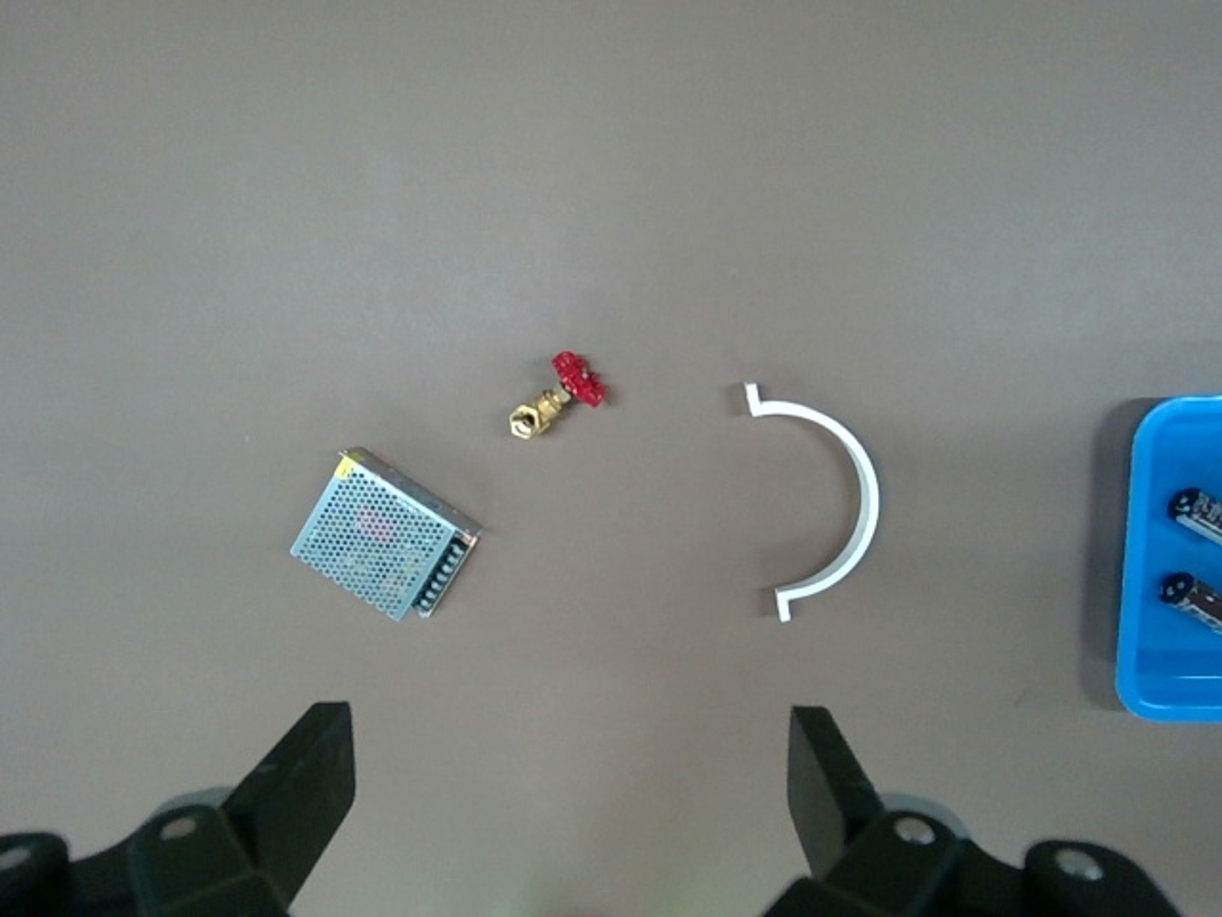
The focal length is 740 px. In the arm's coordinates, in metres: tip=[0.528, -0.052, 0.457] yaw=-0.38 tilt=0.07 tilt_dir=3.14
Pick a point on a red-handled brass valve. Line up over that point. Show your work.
Red-handled brass valve: at (579, 383)
Where the gripper would land: (641, 477)
Error right in the picture ≈ -0.046 m
Error up in the picture ≈ 0.080 m
Picture right, in the arm's axes = (cos(yaw), sin(yaw)) = (cos(-0.38), sin(-0.38)) = (0.929, -0.371)
Picture up, in the arm's axes = (-sin(yaw), cos(yaw)) = (0.371, 0.929)
Move = error right × picture right + error up × picture up = -0.046 × (0.929, -0.371) + 0.080 × (0.371, 0.929) = (-0.013, 0.091) m
Target = tip + move = (0.528, -0.052) + (-0.013, 0.091) = (0.515, 0.039) m
Length of the move = √((-0.013)² + 0.091²) = 0.092 m
Lined up already (within 0.02 m)? 0.092 ≥ 0.02, so no
